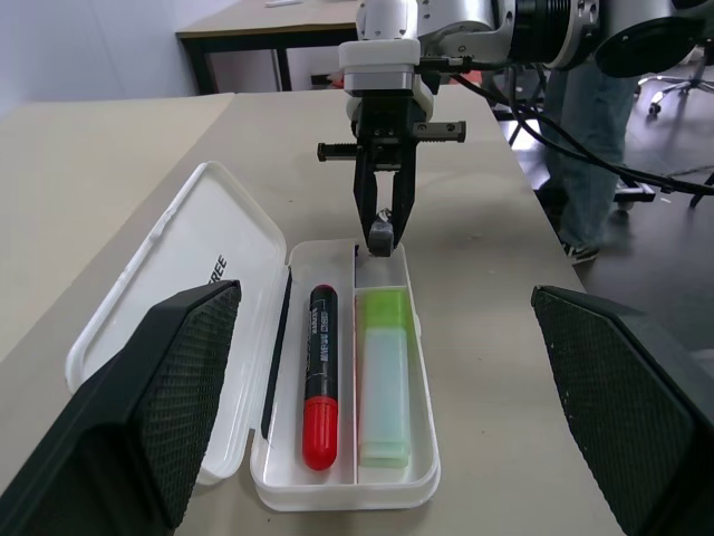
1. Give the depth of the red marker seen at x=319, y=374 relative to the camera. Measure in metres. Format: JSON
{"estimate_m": 0.242}
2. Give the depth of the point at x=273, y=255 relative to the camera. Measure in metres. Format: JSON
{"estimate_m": 0.341}
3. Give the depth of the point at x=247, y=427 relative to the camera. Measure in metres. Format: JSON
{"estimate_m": 0.229}
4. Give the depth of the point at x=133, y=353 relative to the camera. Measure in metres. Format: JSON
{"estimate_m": 0.066}
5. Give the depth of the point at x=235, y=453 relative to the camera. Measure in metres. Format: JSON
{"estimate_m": 0.214}
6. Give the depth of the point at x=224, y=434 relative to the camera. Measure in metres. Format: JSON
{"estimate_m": 0.219}
